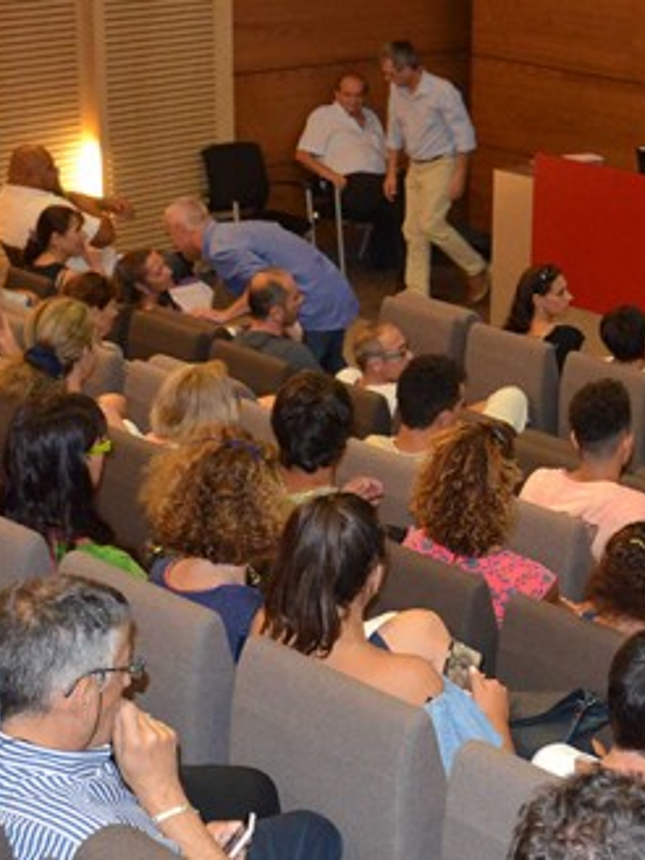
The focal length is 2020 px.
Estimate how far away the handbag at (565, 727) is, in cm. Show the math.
Edges: (511, 726), (608, 717)
Real size ≈ 21.8 cm
Apparent size = √((608 - 511)² + (726 - 717)²) = 97 px
Depth = focal length · real size / apparent size = 2020 · 21.8 / 97 = 454.0 cm
